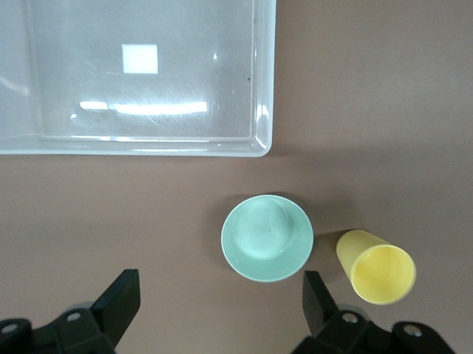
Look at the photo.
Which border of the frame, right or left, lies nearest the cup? right
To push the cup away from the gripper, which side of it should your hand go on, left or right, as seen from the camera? left
